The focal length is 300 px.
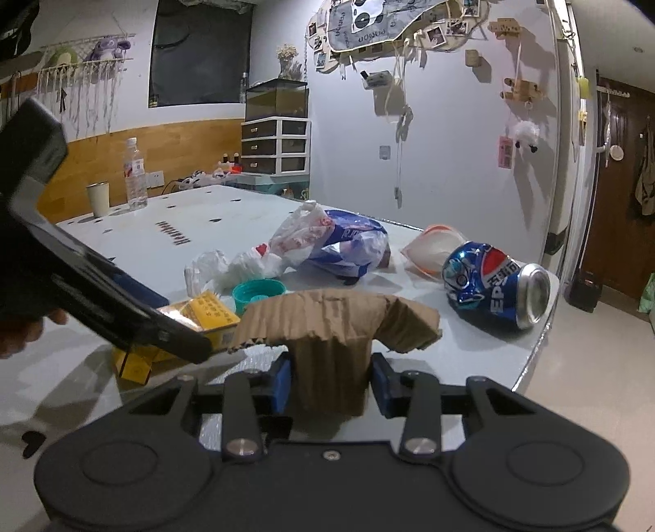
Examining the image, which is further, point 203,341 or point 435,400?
point 203,341

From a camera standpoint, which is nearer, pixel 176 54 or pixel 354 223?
pixel 354 223

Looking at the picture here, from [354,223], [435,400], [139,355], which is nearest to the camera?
[435,400]

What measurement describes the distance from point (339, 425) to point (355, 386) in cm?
5.3

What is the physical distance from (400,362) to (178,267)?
317mm

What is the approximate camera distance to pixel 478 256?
0.280 metres

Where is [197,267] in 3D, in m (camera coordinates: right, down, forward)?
(-0.139, -0.018, 0.287)

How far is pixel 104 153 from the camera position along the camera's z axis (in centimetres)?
117.0

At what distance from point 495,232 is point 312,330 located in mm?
977

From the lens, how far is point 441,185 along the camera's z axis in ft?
3.316

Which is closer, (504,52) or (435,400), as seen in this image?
(435,400)

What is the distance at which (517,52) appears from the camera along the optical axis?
61.8 cm

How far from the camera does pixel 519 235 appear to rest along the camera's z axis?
0.854 m

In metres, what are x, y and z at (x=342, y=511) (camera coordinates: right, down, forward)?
(0.001, 0.037, 0.040)

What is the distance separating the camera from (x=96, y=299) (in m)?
0.112

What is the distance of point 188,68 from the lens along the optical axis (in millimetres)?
1337

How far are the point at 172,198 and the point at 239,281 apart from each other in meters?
0.828

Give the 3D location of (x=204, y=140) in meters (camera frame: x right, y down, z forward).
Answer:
(-0.780, -0.859, 1.558)

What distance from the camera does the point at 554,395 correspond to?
3.467 ft

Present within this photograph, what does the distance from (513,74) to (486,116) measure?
0.615 ft

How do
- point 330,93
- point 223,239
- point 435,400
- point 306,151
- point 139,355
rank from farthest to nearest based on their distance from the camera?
point 306,151 → point 330,93 → point 223,239 → point 139,355 → point 435,400

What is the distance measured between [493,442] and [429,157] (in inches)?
44.13

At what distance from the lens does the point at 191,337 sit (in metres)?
0.168
